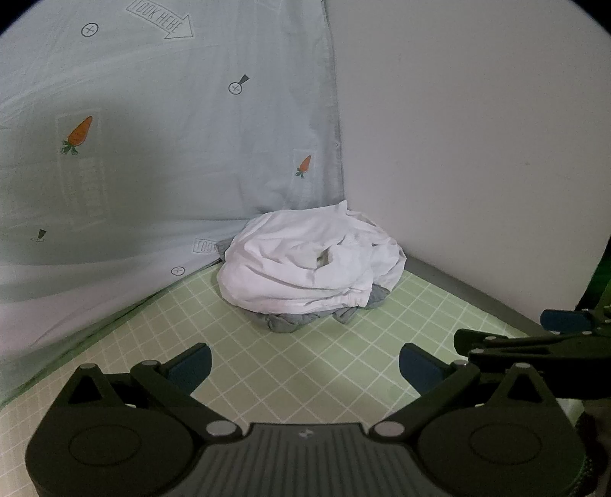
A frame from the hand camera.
> Say the depth of the pale blue sheet located at (172, 134).
43.6 cm
> For this image, determine the depth of the green checked mat located at (312, 382).
41.6 cm
> Give me the depth of the crumpled white garment located at (306, 264).
49.4 cm
> Who is nearer to the camera, the plain white wall located at (477, 153) or the surface at (230, 202)?
the plain white wall located at (477, 153)
> I want to know how far the grey garment located at (285, 323) is from the camera.
49.6 cm
> I want the one farther from the camera, the surface at (158, 121) or the surface at (217, 224).
the surface at (217, 224)
> The surface at (497, 234) — depth?
45.2 cm
> What depth does the camera see the surface at (503, 266) at?
46.8 cm
